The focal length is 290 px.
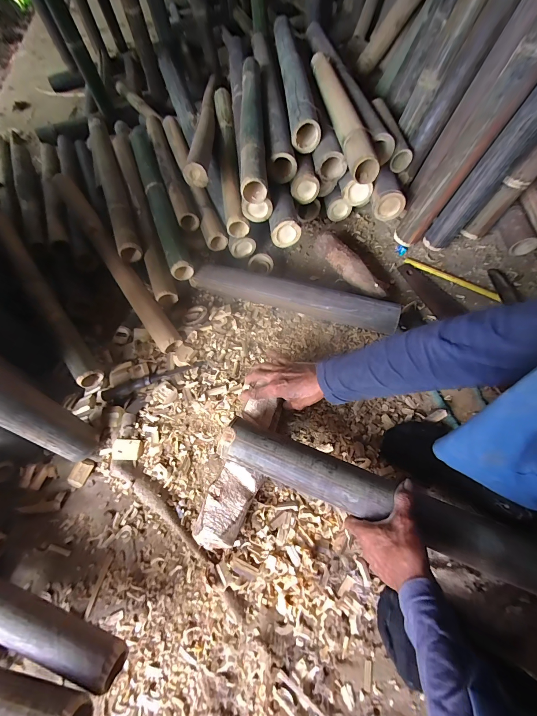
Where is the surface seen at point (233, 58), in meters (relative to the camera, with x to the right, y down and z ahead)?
(-0.126, -1.086, 1.066)

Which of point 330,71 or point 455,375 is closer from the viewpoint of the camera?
point 455,375

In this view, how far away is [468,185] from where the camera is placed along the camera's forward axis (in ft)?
2.258

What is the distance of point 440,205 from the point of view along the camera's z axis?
744mm

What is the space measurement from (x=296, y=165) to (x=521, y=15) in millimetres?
569

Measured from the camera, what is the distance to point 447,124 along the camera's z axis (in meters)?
0.750

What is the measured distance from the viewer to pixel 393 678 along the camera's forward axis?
16.61 inches

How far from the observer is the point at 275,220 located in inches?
28.36

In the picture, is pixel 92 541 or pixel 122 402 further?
pixel 122 402

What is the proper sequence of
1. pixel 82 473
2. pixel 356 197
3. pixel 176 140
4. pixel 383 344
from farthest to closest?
pixel 176 140
pixel 356 197
pixel 82 473
pixel 383 344

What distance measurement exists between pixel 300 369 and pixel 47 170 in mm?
1124

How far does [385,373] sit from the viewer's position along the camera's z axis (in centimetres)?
44.1

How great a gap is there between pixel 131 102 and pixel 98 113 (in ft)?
0.678

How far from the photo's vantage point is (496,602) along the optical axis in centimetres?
44.4

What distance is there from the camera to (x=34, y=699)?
0.359m

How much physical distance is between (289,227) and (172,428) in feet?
1.763

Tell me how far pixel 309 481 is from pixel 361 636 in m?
0.240

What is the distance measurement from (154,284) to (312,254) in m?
0.438

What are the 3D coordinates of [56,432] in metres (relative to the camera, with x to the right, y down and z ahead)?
(-0.387, 0.136, 0.534)

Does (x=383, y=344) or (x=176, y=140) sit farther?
(x=176, y=140)

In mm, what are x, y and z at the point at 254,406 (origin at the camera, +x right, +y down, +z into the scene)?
(-29, 98, 587)

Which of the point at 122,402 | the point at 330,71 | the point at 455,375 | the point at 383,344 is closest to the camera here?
the point at 455,375

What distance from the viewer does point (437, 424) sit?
58.2 cm
